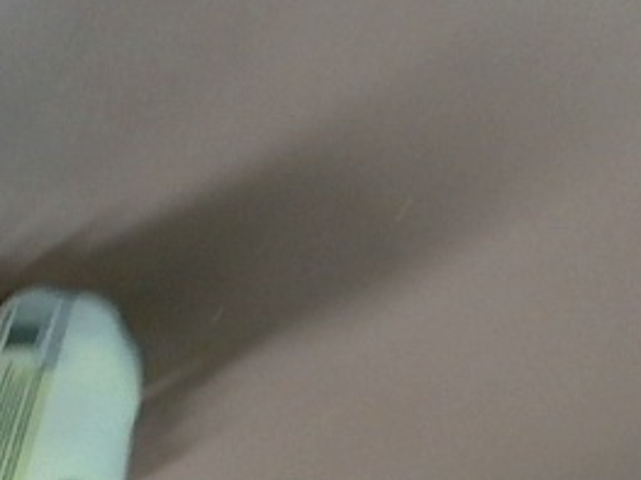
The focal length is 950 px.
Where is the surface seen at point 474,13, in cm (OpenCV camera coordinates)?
(5.1, -7.7, 32.9)

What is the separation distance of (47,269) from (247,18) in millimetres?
133

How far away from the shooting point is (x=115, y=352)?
369 mm

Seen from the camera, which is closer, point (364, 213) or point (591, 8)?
point (591, 8)

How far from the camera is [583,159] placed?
0.363 metres

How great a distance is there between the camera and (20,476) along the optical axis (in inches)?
11.49

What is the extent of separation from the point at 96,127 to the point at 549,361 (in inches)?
8.63

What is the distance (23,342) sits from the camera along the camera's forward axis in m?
0.349

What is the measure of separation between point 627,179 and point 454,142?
69 millimetres

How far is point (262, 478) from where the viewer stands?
1.492 ft

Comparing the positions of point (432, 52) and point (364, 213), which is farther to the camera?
point (364, 213)

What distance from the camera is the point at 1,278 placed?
37.9 cm

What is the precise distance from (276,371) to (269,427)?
35 mm

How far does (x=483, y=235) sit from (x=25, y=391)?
0.186 m

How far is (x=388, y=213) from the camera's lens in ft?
1.220

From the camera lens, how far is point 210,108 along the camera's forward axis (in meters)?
0.343

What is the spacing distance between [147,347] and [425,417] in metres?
0.132

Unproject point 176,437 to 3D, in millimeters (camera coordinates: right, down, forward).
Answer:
(-68, 93, 437)

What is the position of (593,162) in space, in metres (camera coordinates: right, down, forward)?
(0.101, -0.029, 0.364)

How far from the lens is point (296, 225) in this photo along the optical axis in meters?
0.373
